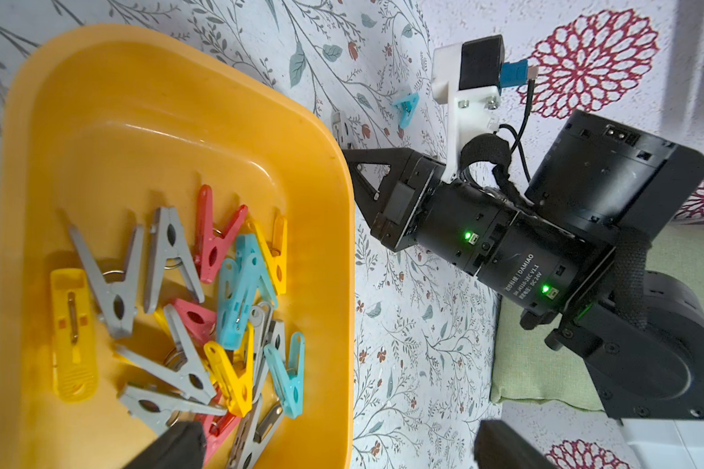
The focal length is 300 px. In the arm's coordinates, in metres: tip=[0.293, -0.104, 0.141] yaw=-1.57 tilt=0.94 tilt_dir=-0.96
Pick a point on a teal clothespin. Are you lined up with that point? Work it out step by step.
Teal clothespin: at (245, 279)
Where the gripper would land if lowered straight down: (196, 364)
Gap right in the image ≈ 0.032 m
Gap up in the image ≈ 0.043 m
Image right, in the arm's axes = (cos(yaw), sin(yaw)) = (cos(-1.57), sin(-1.57)) = (0.001, -1.000)
Image up, in the arm's axes = (-sin(yaw), cos(yaw)) = (1.000, 0.001)
Move = gap right × image right + gap up × image up = 0.032 × (0.001, -1.000) + 0.043 × (1.000, 0.001) = (0.043, -0.032) m
Goal = tip + move = (0.293, -0.104) + (0.043, -0.032) = (0.336, -0.136) m
Length of the move = √(0.043² + (-0.032)²) = 0.054 m
Lined up (within 0.02 m)? 0.054 ≥ 0.02, so no
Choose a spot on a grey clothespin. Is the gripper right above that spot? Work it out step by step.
Grey clothespin: at (115, 295)
Where the gripper would land if lowered straight down: (196, 364)
Gap right in the image ≈ -0.034 m
Gap up in the image ≈ 0.037 m
Image right, in the arm's axes = (cos(yaw), sin(yaw)) = (cos(-1.57), sin(-1.57)) = (0.001, -1.000)
Image up, in the arm's axes = (-sin(yaw), cos(yaw)) = (1.000, 0.001)
Move = gap right × image right + gap up × image up = -0.034 × (0.001, -1.000) + 0.037 × (1.000, 0.001) = (0.037, 0.034) m
Goal = tip + move = (0.293, -0.104) + (0.037, 0.034) = (0.330, -0.070) m
Length of the move = √(0.037² + 0.034²) = 0.050 m
Lined up (within 0.02 m)? 0.050 ≥ 0.02, so no
